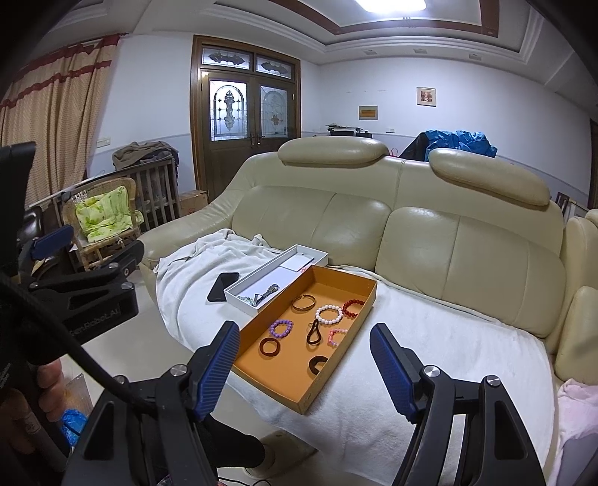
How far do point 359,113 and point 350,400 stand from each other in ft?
14.97

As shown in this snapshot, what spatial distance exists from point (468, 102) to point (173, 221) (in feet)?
13.97

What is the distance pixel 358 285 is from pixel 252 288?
307 millimetres

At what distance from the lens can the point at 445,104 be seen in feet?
8.32

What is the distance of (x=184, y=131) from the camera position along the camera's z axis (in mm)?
2279

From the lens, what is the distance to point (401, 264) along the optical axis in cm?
67.2

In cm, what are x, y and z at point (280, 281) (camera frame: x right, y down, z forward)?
(-6.9, 5.3, 70.3)

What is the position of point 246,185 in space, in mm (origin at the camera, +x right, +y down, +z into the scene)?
(-312, -436, 1202)

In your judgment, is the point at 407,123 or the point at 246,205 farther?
the point at 407,123

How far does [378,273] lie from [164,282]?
751 millimetres

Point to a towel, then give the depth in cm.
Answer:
[429, 343], 45.0 cm

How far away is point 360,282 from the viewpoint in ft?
1.95

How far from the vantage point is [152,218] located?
1823 millimetres

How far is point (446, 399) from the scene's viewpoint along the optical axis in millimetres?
66

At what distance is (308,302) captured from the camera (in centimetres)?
60.8

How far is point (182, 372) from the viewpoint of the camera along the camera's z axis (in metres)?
0.08

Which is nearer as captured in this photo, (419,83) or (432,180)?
(432,180)

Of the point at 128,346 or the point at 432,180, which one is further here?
the point at 128,346
